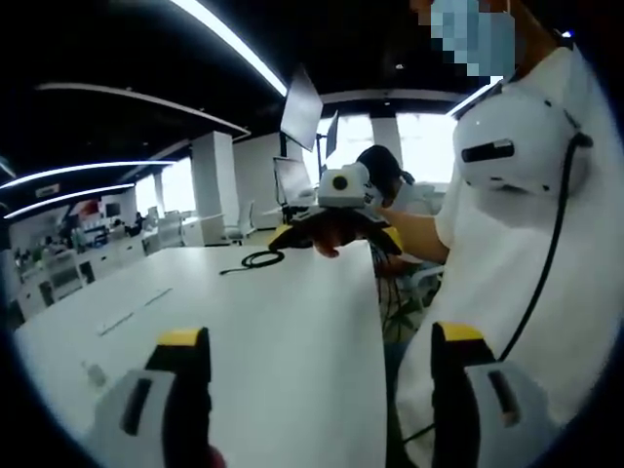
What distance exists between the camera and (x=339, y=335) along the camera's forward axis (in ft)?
0.956

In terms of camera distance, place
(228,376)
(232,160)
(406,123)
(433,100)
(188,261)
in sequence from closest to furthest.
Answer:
(228,376) → (188,261) → (433,100) → (406,123) → (232,160)

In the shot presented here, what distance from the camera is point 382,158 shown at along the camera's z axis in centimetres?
90.5

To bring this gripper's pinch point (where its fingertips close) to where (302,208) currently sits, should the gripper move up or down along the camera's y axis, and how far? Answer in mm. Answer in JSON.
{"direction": "up", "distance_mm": 164}

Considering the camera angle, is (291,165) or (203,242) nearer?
(291,165)

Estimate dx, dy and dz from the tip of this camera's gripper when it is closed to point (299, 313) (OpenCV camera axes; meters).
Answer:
(-0.029, 0.100, 0.241)

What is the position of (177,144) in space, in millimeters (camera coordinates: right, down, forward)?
(-3563, -2277, 4023)

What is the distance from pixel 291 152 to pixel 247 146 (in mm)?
1236

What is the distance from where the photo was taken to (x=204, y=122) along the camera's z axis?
341.5cm

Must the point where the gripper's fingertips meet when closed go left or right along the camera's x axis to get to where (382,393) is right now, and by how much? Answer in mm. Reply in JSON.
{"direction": "right", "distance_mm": 78}

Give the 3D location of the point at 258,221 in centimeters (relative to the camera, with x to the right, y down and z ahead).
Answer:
(-142.5, -29.0, 491.7)

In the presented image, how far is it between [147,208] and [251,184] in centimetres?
359.0

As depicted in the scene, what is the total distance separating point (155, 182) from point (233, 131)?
3.312 meters

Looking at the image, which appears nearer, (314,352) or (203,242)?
(314,352)

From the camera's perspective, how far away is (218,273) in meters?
0.599

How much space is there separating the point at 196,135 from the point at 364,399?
5349mm

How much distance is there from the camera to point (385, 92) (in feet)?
10.504

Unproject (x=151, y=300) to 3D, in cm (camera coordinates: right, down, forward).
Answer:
(-45.8, 18.6, 40.9)

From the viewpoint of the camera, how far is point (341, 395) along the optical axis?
0.180 metres

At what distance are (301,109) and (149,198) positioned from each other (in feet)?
21.366

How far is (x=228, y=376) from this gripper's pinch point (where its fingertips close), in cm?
20.5

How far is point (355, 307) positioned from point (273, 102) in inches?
166.20

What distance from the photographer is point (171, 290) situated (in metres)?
0.484

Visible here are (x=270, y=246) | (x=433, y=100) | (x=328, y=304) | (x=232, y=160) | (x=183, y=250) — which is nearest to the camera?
(x=270, y=246)

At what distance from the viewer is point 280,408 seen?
166 mm

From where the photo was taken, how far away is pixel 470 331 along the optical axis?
0.239 feet

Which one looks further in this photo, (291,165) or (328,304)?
(291,165)
